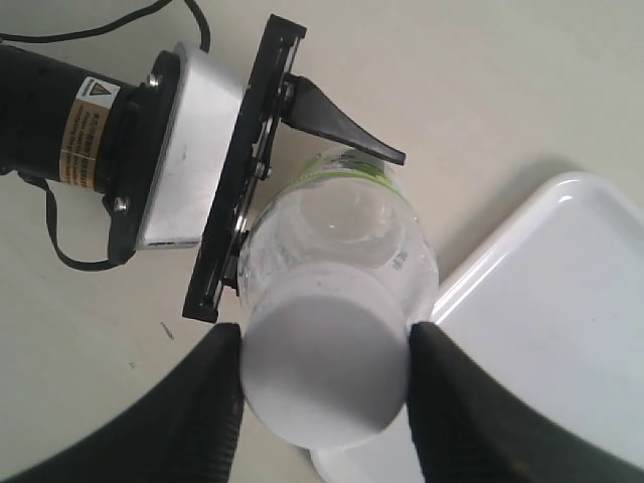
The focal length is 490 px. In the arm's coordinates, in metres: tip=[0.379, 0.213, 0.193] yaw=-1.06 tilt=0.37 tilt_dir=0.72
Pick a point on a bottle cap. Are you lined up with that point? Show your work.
Bottle cap: at (324, 373)
Going straight down, the gripper lands at: (326, 362)
Error right in the image ~ 0.001 m
Error up in the image ~ 0.003 m
Image right, in the arm's axes = (cos(yaw), sin(yaw)) = (cos(-1.06), sin(-1.06)) = (0.489, -0.872)
Image up, in the arm's axes = (-sin(yaw), cos(yaw)) = (0.872, 0.489)
Move = error right * image right + error up * image up = 0.001 * (0.489, -0.872) + 0.003 * (0.872, 0.489) = (0.003, 0.001) m
Goal = tip + move = (0.379, 0.213) + (0.003, 0.001) = (0.382, 0.214) m
Distance to move = sqrt(0.003**2 + 0.001**2) = 0.003 m
Lined up (within 0.02 m)? 0.003 < 0.02, so yes
